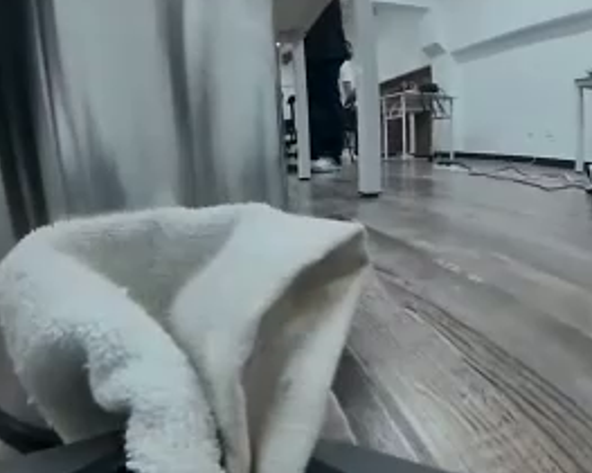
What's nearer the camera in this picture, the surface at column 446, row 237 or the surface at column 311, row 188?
surface at column 446, row 237
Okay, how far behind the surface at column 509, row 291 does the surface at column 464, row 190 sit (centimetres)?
84.1
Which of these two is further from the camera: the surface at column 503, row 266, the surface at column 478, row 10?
surface at column 478, row 10
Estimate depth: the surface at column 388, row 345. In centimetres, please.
25.5
